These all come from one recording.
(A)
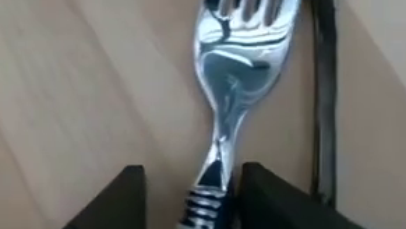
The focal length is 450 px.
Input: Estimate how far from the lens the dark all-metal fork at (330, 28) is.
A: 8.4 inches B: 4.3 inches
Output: B
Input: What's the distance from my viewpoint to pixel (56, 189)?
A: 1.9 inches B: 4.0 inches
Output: B
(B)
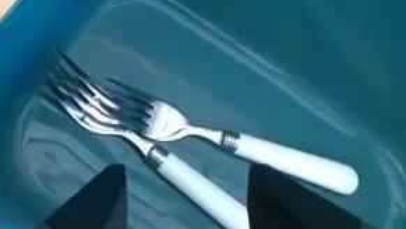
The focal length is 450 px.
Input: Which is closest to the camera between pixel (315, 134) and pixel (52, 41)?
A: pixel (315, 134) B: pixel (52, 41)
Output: B
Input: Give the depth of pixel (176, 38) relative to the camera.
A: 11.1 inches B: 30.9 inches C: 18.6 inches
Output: A
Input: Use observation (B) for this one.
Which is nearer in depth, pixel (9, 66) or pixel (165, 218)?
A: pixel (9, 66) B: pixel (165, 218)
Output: A
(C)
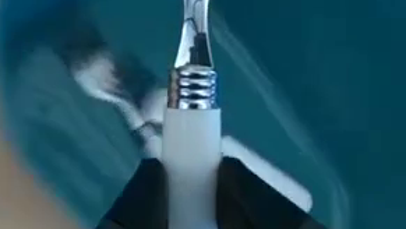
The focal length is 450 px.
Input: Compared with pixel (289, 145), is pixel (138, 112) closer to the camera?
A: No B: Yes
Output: B
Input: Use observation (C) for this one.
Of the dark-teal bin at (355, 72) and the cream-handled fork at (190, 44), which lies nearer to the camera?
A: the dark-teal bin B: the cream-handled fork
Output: B
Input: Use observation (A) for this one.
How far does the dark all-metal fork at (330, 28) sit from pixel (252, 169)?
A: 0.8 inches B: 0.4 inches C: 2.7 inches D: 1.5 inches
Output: D
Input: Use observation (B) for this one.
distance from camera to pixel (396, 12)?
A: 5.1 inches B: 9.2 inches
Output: B
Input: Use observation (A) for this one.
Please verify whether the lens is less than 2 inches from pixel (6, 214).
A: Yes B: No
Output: B
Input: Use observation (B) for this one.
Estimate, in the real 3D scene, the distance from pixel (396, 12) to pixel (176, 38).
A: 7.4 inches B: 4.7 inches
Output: B
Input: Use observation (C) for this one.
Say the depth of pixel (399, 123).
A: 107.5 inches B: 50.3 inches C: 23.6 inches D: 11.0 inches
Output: D
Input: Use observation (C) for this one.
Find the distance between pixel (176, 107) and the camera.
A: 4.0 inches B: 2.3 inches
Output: A
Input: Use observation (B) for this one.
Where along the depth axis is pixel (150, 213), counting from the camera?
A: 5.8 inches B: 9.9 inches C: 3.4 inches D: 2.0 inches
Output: B
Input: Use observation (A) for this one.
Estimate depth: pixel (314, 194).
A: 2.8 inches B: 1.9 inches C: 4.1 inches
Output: C
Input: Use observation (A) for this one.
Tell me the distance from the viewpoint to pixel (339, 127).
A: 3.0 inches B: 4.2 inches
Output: B
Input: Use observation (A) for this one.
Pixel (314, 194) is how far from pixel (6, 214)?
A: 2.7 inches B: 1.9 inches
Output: A
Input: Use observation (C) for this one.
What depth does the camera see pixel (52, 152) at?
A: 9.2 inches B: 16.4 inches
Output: A
